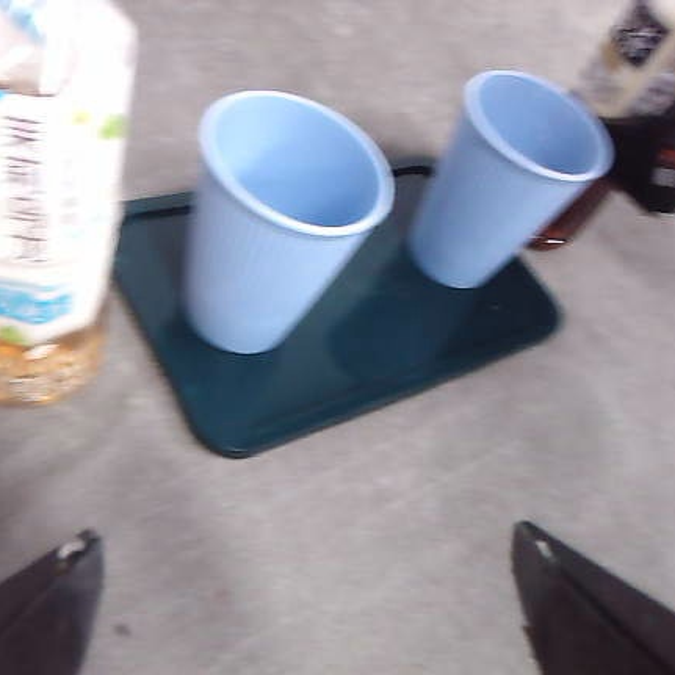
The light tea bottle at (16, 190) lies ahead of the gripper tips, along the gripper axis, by 0.114 meters.
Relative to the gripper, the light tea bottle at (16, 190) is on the left.
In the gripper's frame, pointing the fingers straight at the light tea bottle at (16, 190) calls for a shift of 0.088 meters left and 0.049 meters up.
